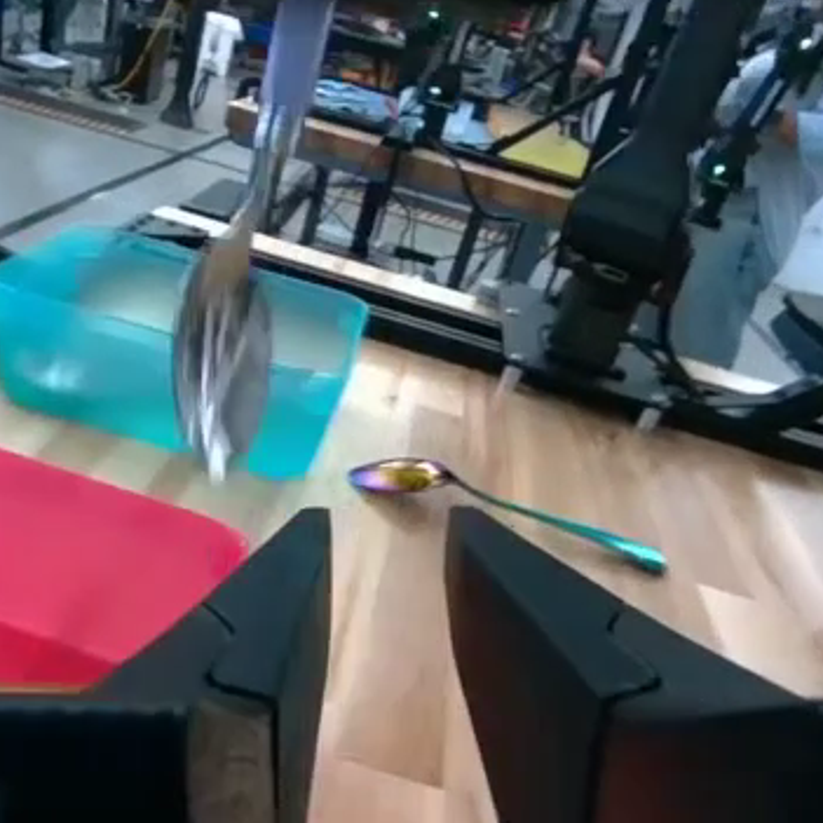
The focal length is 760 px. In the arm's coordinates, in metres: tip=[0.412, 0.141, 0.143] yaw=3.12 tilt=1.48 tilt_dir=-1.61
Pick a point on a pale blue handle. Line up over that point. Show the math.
Pale blue handle: at (638, 554)
Where the gripper would land: below the picture
Offset right in the picture ≈ 0.187 m
Offset up in the picture ≈ 0.240 m
Picture right, in the arm's axes = (cos(yaw), sin(yaw)) = (cos(3.12), sin(3.12)) = (-1.000, 0.022)
Picture up, in the arm's axes = (-sin(yaw), cos(yaw)) = (-0.022, -1.000)
Move = offset right × picture right + offset up × picture up = 0.187 × (-1.000, 0.022) + 0.240 × (-0.022, -1.000) = (-0.192, -0.236) m
New position = tip + move = (0.412, 0.141) + (-0.192, -0.236) = (0.220, -0.095) m
Distance to move = √((-0.192)² + (-0.236)²) = 0.304 m
Already lined up (within 0.02 m)? 0.304 ≥ 0.02, so no
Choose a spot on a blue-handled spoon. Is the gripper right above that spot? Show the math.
Blue-handled spoon: at (399, 474)
Where the gripper would land: below the picture
Offset right in the picture ≈ 0.055 m
Offset up in the picture ≈ 0.261 m
Picture right, in the arm's axes = (cos(yaw), sin(yaw)) = (cos(3.12), sin(3.12)) = (-1.000, 0.022)
Picture up, in the arm's axes = (-sin(yaw), cos(yaw)) = (-0.022, -1.000)
Move = offset right × picture right + offset up × picture up = 0.055 × (-1.000, 0.022) + 0.261 × (-0.022, -1.000) = (-0.061, -0.260) m
New position = tip + move = (0.412, 0.141) + (-0.061, -0.260) = (0.351, -0.119) m
Distance to move = √((-0.061)² + (-0.260)²) = 0.267 m
Lined up (within 0.02 m)? 0.267 ≥ 0.02, so no
